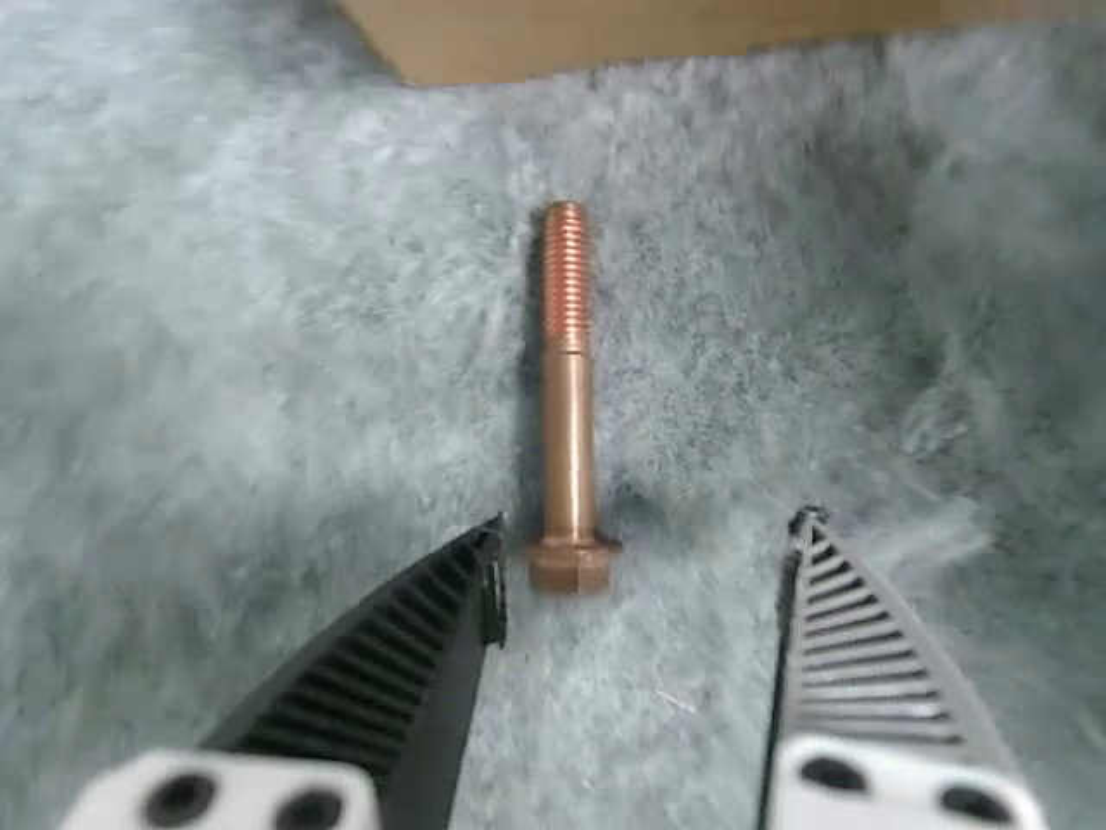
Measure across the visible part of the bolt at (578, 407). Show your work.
True size ≈ 6.9 cm
Edge pixels: (572, 591), (585, 216)
Apparent size = sqrt((585 - 572)^2 + (591 - 216)^2) = 375 px
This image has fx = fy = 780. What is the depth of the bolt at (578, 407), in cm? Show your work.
Distance from the camera = focal length * true size / apparent size = 780 * 6.9 / 375 = 14.4 cm
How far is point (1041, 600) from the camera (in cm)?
14.1
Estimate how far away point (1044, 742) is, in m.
0.14
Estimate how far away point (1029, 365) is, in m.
0.14
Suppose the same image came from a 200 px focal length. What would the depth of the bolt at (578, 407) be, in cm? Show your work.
Distance from the camera = focal length * true size / apparent size = 200 * 6.9 / 375 = 3.7 cm
